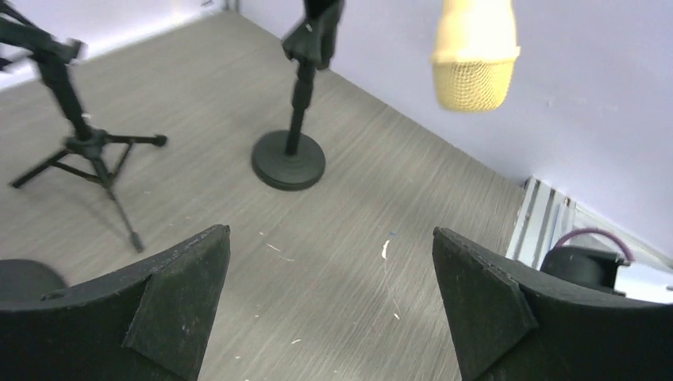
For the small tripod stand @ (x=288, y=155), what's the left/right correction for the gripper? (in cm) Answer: The lateral shift required before the jaws line up with the small tripod stand @ (x=288, y=155) is 6.7 centimeters left.
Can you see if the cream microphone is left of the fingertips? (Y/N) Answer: N
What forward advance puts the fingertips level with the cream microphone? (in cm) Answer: The along-axis distance from the fingertips to the cream microphone works out to 9.4 centimeters.
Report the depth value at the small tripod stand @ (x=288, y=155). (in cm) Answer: The small tripod stand @ (x=288, y=155) appears at a camera distance of 49.9 centimeters.
